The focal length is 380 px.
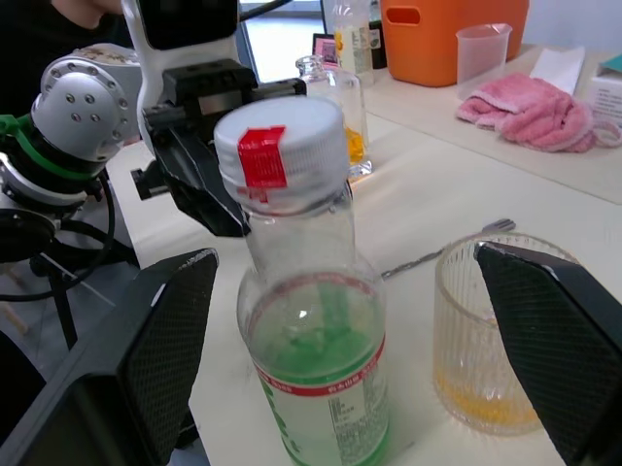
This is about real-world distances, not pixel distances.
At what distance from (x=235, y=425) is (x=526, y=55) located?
0.747 m

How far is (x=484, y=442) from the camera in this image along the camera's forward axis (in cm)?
21.3

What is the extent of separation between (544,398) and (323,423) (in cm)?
10.9

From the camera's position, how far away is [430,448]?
216 mm

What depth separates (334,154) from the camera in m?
0.101

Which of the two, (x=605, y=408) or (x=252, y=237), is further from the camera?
(x=252, y=237)

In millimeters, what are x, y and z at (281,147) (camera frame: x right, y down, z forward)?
(-7, -20, 93)

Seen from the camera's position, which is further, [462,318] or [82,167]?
[82,167]

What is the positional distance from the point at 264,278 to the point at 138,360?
7.7 centimetres

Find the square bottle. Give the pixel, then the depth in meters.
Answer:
(352, 115), 0.414 meters

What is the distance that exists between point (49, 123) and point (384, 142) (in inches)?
15.67

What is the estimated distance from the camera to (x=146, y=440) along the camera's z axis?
0.206ft

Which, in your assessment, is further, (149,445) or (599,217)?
(599,217)

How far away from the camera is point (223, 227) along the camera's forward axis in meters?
0.124

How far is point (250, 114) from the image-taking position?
0.357 feet

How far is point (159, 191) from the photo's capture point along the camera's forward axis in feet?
0.560

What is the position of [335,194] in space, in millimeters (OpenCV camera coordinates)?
(7, -10, 109)

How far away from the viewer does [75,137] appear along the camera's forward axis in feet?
0.802

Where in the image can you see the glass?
[494,330]
